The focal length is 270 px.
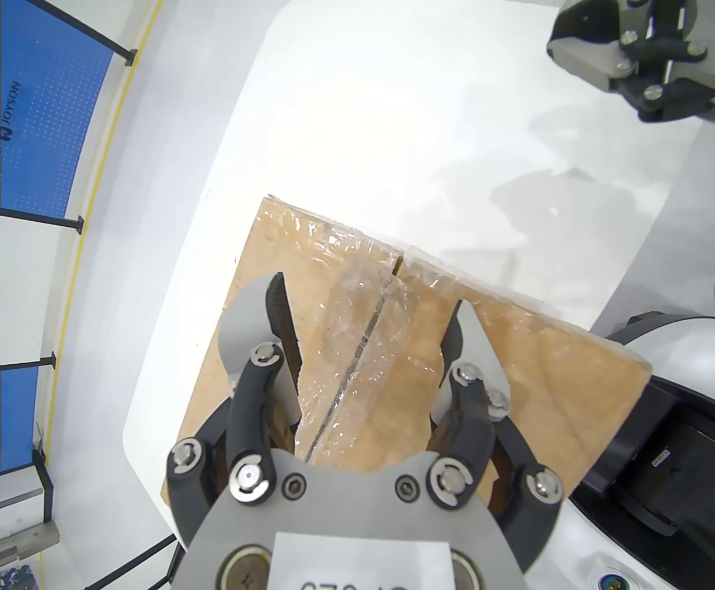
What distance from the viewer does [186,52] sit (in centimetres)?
154.0

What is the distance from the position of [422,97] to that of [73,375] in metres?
3.271

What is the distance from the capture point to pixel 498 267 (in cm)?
26.9

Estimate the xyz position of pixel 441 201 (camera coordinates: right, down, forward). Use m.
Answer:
(0.105, -0.109, 0.296)

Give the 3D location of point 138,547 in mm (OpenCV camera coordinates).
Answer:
(-1487, 1757, 1714)

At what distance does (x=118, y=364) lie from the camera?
183.3cm

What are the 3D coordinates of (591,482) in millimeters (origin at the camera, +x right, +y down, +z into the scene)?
(510, 379, 509)

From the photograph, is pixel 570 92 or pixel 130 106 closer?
pixel 570 92

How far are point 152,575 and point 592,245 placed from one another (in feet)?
9.503

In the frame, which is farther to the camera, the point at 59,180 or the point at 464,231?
the point at 59,180

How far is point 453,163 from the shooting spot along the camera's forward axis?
291 millimetres

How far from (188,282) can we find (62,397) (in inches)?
125.28

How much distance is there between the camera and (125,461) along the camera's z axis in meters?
1.785

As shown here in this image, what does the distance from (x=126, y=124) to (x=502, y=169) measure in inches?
103.81

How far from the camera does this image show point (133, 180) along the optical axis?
177.3 centimetres

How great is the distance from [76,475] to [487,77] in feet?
12.412

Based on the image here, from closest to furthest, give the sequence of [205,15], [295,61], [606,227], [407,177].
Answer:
[606,227] → [407,177] → [295,61] → [205,15]

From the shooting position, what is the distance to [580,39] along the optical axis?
138 millimetres

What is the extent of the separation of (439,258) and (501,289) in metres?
0.070

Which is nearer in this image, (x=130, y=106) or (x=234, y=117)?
(x=234, y=117)

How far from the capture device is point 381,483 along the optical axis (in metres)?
0.060

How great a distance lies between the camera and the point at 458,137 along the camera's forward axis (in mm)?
288

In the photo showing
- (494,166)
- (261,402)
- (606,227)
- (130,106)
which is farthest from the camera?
(130,106)
